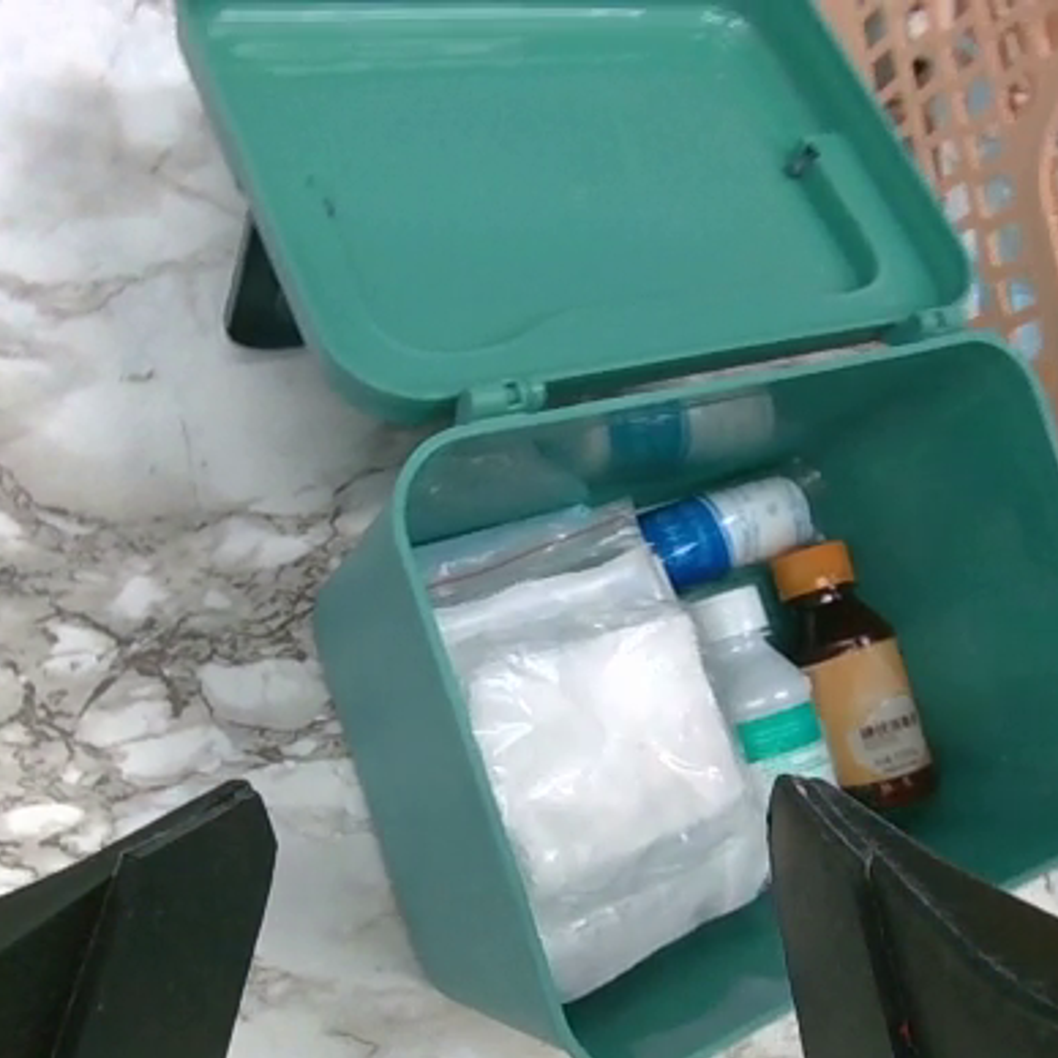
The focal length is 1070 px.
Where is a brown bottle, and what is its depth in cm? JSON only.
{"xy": [846, 653], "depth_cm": 38.4}
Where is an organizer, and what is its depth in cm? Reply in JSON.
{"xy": [538, 211], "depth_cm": 31.5}
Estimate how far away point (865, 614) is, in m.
0.392
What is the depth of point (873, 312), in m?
0.318
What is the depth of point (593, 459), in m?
0.303
